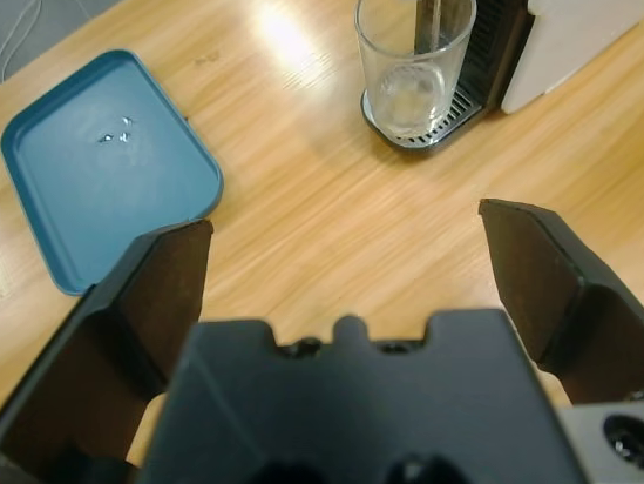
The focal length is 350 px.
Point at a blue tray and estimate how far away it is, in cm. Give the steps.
Position in the image: (108, 166)
Edge pixels: (26, 215), (182, 116)
Span in the image = √((182 - 26)² + (215 - 116)²) = 185 px
Actual span ≈ 17.2 cm
Depth = focal length × actual span / span in the image = 350 × 17.2 / 185 = 32.5 cm
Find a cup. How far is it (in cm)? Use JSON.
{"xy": [411, 31], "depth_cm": 26.0}
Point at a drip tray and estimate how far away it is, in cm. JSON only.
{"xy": [462, 111], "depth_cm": 27.7}
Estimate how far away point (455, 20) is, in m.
0.226
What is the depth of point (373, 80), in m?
0.235
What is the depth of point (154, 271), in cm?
8.6
